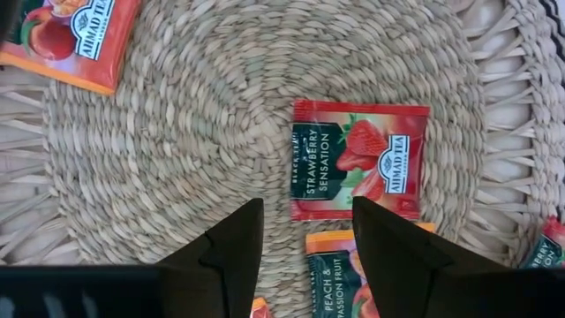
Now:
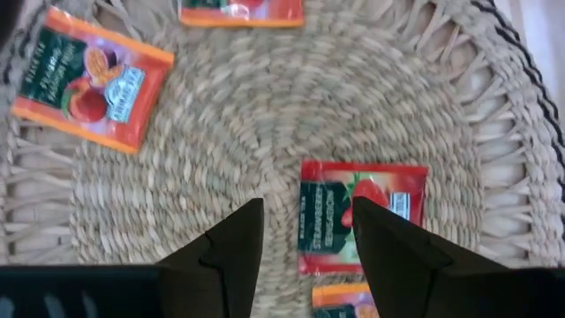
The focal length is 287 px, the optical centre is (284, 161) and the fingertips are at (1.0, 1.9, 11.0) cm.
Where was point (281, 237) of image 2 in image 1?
[273, 183]
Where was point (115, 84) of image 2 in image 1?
[81, 13]
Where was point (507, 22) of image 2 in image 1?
out of view
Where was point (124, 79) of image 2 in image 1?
[91, 7]
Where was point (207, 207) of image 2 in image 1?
[194, 152]
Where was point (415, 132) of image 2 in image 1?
[417, 70]
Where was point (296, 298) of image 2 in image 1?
[289, 245]
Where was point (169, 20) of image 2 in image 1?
out of view
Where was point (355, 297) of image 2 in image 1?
[350, 243]
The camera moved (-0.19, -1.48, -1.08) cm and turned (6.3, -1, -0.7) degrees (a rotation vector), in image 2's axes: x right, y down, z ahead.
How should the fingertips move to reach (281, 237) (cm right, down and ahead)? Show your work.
Match in image 1: (273, 183)
Lens distortion: small
Corrected for the turn = (273, 183) rotated by (-6.3, 1, 0.7) degrees = (277, 215)
Disparity in y = 215 - 237 = -22 px
Pixels from centre = 215 - 161 = 54 px
Depth = (focal length * move down - pixels from centre * move ahead) / disparity = (287 * (-1.48) - 54 * (-1.08)) / (-22) = (-424.76 - (-58.32)) / (-22) = -366.44 / (-22) = 16.7 cm
Right of the camera = (x - centre x) * depth / focal length = (281 - 284) * 16.7 / 287 = -0.2 cm
Down from the camera = (y - centre y) * depth / focal length = (237 - 161) * 16.7 / 287 = 4.4 cm
Offset = (right, down, depth) - fingertips = (-0.2, 4.4, 16.7) - (1.0, 1.9, 11.0) = (-1.2, 2.5, 5.7) cm
Would closing now pinch that exact spot? no
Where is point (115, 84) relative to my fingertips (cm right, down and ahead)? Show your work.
Match in image 1: (81, 13)
Lens distortion: small
Corrected for the turn = (81, 13) rotated by (-6.3, 1, 0.7) degrees = (99, 50)
Disparity in y = 50 - 84 = -34 px
Pixels from centre = 50 - 161 = -111 px
Depth = (focal length * move down - pixels from centre * move ahead) / disparity = (287 * (-1.48) - (-111) * (-1.08)) / (-34) = (-424.76 - 119.88) / (-34) = -544.64 / (-34) = 16.0 cm
Right of the camera = (x - centre x) * depth / focal length = (115 - 284) * 16.0 / 287 = -9.4 cm
Down from the camera = (y - centre y) * depth / focal length = (84 - 161) * 16.0 / 287 = -4.3 cm
Offset = (right, down, depth) - fingertips = (-9.4, -4.3, 16.0) - (1.0, 1.9, 11.0) = (-10.4, -6.2, 5.0) cm
Would closing now pinch that exact spot? no
